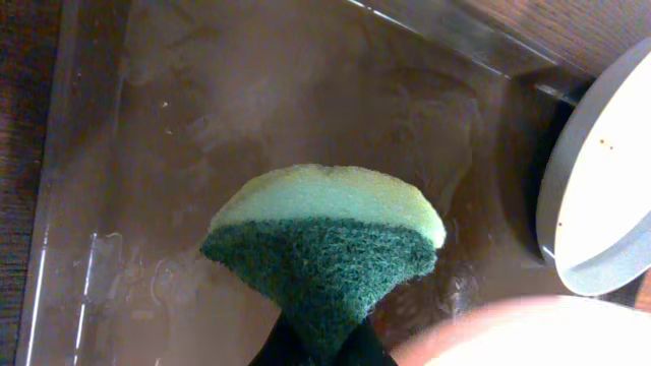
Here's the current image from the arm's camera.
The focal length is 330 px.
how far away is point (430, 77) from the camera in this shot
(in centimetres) I'd estimate 16.2 centimetres.
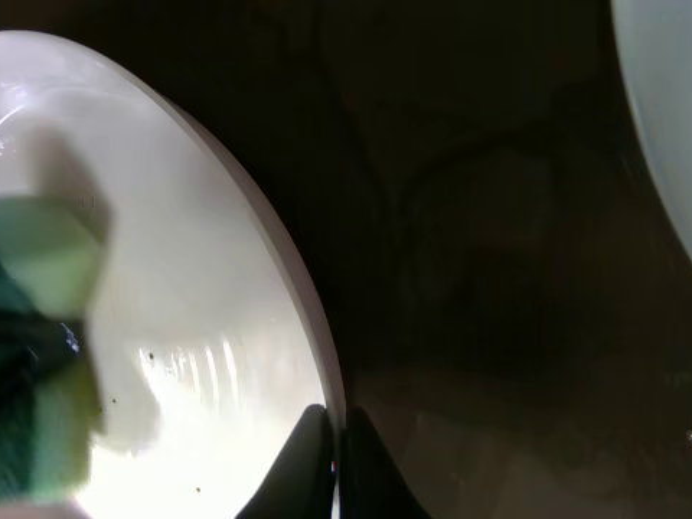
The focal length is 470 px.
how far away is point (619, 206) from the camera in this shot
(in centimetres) I'd estimate 7.9 centimetres.
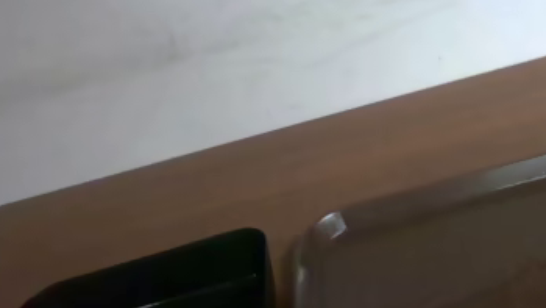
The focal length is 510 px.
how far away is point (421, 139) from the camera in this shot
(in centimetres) I'd estimate 50.3 centimetres.
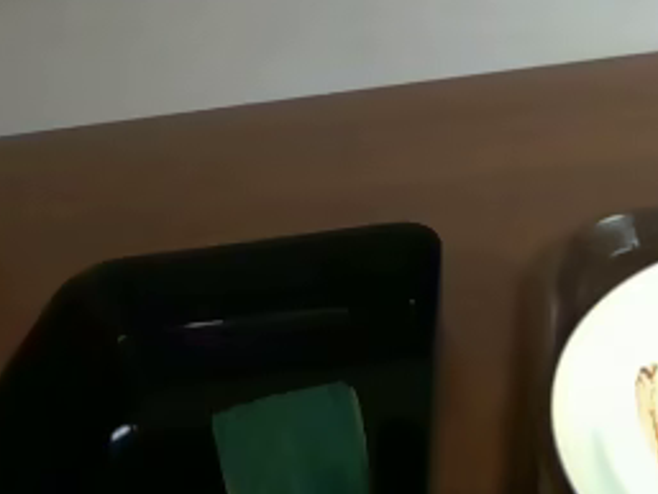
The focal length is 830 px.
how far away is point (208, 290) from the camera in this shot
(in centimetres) I'd estimate 41.6 centimetres.
